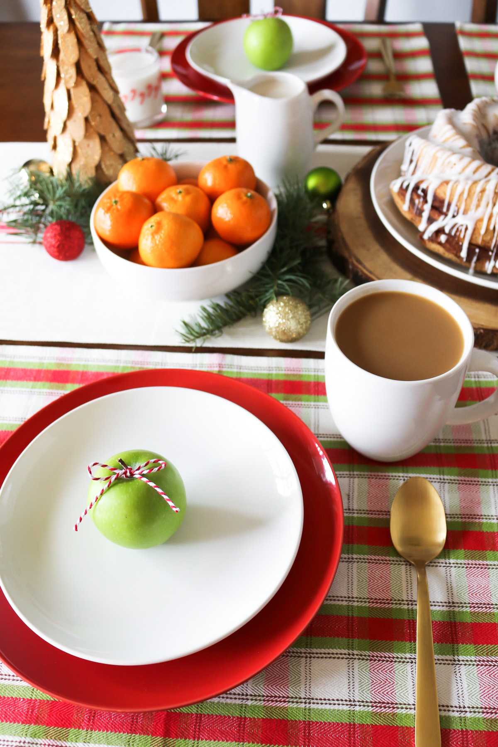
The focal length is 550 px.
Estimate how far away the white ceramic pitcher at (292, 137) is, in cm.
90.1
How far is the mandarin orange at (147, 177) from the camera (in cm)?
78.7
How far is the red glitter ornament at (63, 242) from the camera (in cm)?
86.3
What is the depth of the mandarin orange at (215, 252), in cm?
75.0
